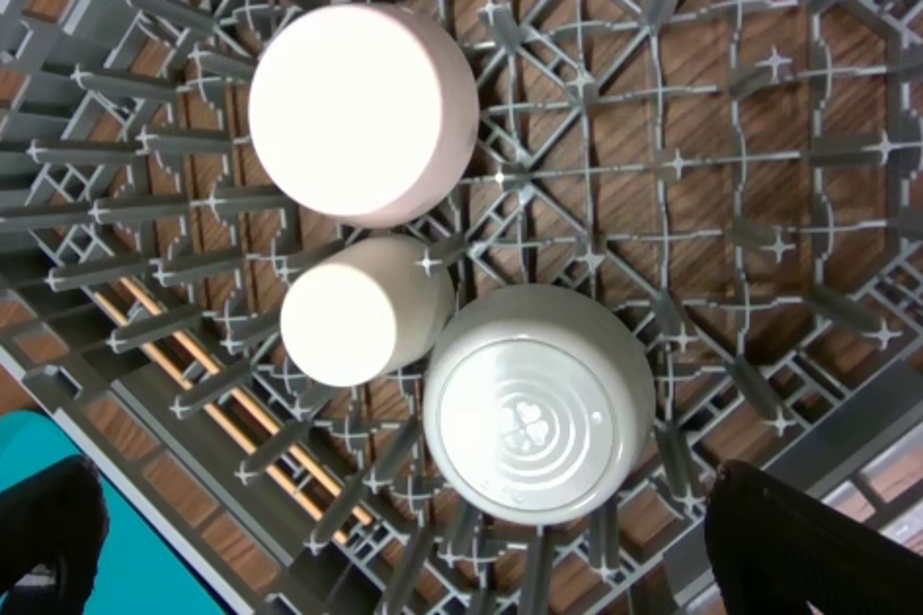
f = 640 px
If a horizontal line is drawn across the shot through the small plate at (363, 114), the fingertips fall below it.
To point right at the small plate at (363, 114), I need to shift 20 millimeters left and 10 millimeters up.
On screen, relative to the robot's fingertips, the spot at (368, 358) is higher.
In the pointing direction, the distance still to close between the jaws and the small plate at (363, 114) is 227 millimeters.
